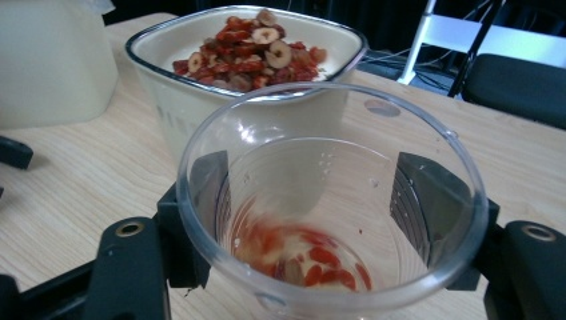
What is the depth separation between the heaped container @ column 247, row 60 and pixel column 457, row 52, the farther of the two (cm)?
approximately 156.8 cm
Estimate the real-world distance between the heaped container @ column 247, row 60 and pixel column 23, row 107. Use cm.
approximately 28.4 cm
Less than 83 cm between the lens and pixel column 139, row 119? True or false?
true
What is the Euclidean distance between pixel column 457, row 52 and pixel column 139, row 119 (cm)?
approximately 195.7 cm
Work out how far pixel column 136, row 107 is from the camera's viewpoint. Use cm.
approximately 36.0 cm
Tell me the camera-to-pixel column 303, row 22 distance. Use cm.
approximately 24.2 cm
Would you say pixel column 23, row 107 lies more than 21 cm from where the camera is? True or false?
true
